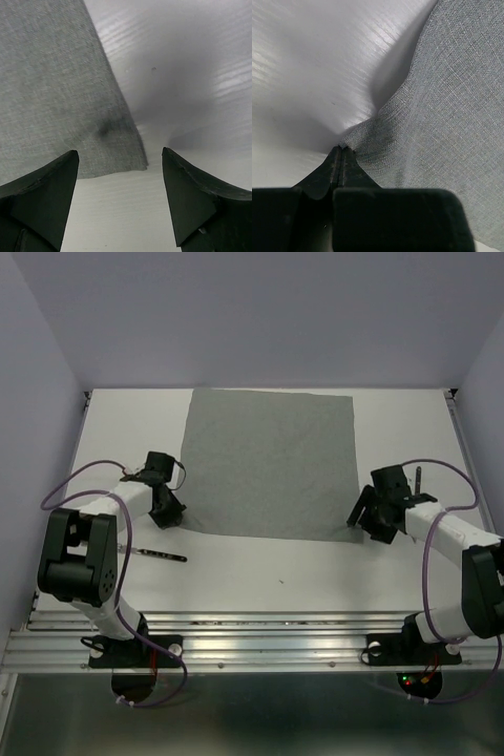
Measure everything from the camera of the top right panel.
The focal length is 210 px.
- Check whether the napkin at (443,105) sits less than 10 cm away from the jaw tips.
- yes
